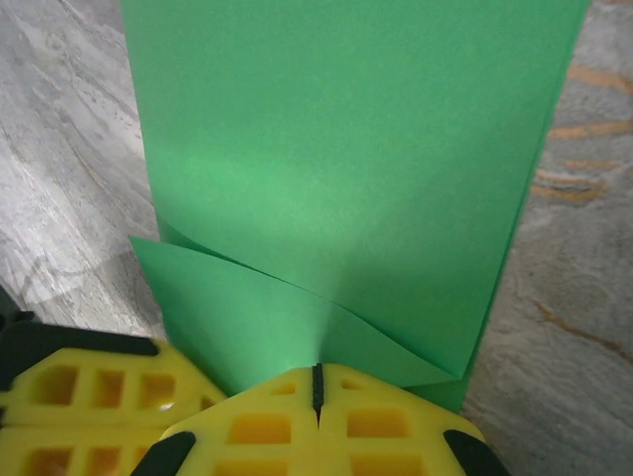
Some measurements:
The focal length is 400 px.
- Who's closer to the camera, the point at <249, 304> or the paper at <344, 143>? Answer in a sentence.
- When the point at <249, 304> and the paper at <344, 143> are compared by distance to the camera, the closer is the paper at <344, 143>.
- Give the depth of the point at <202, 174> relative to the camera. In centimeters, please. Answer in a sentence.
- Seen from the camera, the point at <202, 174> lies at a depth of 10.2 centimeters.
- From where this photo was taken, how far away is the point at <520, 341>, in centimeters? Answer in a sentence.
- Seen from the camera, the point at <520, 341> lies at a depth of 6.0 centimeters.
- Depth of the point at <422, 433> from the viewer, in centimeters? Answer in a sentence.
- The camera sees the point at <422, 433> at a depth of 6.2 centimeters.
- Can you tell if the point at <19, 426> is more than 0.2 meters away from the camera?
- nope
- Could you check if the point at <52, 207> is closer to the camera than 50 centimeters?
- yep
